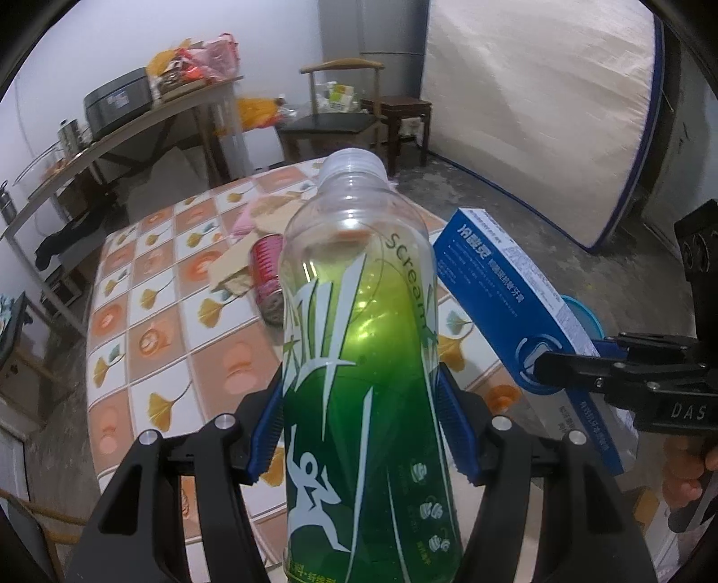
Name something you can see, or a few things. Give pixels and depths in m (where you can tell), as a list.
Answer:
- red can (269, 278): 0.257 m
- clear plastic bottle (359, 314)

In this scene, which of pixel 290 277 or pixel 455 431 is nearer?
pixel 455 431

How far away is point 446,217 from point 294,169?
0.85 meters

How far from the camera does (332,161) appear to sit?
15.8 cm

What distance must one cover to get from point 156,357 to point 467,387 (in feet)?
1.17

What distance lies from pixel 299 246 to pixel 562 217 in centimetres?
152.4

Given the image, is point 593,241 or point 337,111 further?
point 337,111

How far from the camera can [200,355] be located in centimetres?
27.3

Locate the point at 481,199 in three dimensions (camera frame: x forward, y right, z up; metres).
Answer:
(1.312, 0.655, 0.552)

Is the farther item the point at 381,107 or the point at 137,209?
the point at 381,107

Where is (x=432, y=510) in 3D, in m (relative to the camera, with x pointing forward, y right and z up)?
(0.067, 0.023, -0.066)

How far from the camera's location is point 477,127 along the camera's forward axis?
127.6cm

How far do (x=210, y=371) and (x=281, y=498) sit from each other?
0.15m

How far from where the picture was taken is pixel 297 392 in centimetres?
9.1

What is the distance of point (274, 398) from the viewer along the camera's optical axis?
0.09m

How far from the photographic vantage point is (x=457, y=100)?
1278mm

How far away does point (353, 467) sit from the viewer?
0.234 feet

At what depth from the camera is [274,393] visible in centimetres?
9.3
